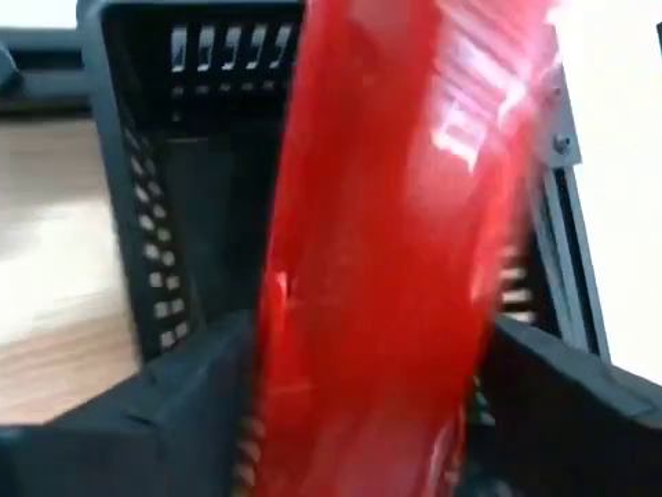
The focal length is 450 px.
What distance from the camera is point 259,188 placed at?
0.157 m

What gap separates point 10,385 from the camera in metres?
0.124

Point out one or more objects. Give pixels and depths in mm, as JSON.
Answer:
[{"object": "red stapler", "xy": [388, 181], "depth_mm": 80}]

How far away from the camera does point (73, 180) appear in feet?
0.437

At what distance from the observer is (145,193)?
11.0 centimetres

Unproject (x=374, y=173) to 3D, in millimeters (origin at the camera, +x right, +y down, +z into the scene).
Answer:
(8, -14, 80)

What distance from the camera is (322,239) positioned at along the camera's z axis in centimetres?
8.4

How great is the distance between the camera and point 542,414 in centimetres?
7.7

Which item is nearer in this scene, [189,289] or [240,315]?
[240,315]

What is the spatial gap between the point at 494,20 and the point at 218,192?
0.334ft

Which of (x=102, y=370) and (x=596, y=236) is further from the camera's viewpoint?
(x=596, y=236)

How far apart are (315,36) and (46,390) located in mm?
122

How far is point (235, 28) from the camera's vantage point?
4.34 inches

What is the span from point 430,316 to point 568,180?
5.39 inches

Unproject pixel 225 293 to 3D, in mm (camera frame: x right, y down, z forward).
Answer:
(-35, 15, 149)

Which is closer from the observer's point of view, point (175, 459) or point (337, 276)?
point (175, 459)

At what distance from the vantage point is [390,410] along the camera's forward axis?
0.087m

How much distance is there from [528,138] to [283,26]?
69 mm
